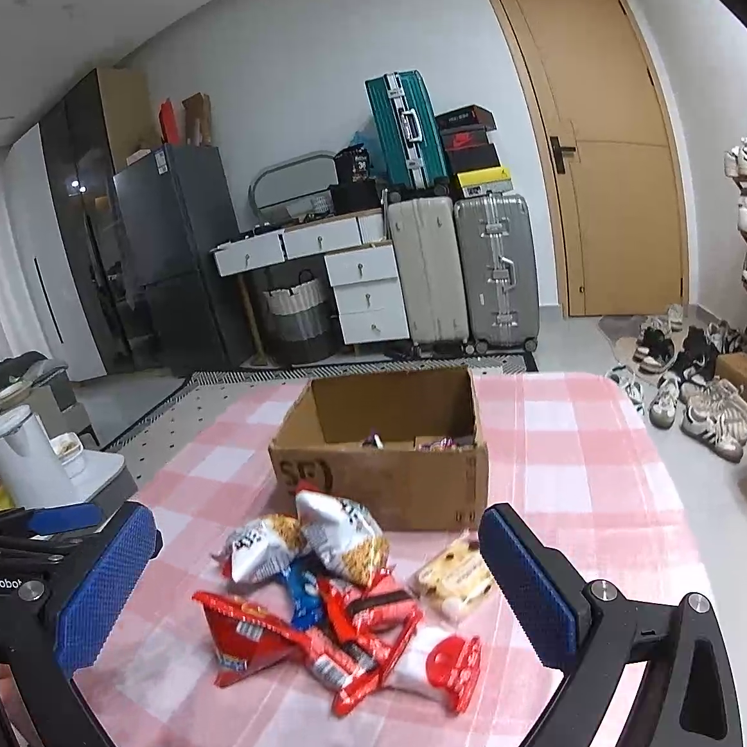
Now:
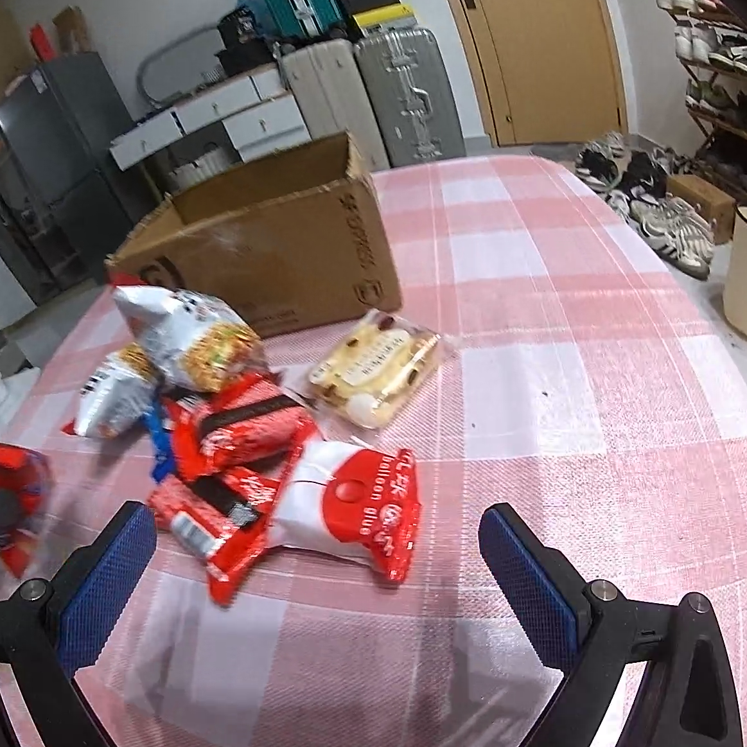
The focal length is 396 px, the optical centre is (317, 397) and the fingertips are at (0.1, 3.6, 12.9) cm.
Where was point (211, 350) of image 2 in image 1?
[367, 556]
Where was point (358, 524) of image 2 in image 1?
[446, 679]
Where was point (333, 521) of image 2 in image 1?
[431, 675]
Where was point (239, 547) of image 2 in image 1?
[361, 683]
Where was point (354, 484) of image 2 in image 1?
[446, 655]
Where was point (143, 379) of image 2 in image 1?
[287, 547]
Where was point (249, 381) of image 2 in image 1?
[381, 576]
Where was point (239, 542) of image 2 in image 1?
[362, 680]
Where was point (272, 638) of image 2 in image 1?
[372, 738]
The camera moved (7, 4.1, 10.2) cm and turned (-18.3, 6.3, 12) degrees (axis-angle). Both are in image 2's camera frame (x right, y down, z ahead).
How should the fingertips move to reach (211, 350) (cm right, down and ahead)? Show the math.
Match in image 1: (367, 556)
Lens distortion: too large to triangulate
Depth by eye: about 18.5 cm
Right of the camera: about -5.1 cm
Down from the camera: about -2.3 cm
From the fingertips = (right, down, depth) - fingertips = (-5.1, -2.3, 18.5) - (0.1, 3.6, 12.9) = (-5.2, -5.9, 5.6) cm
Between the fingers? no
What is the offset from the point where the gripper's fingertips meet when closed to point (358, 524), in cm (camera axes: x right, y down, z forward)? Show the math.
Match in image 1: (446, 679)
Lens distortion: too large to triangulate
Depth by eye: about 14.4 cm
Right of the camera: about 1.5 cm
Down from the camera: about 4.8 cm
From the fingertips = (right, down, depth) - fingertips = (1.5, 4.8, 14.4) - (0.1, 3.6, 12.9) = (1.4, 1.2, 1.5) cm
Between the fingers? maybe
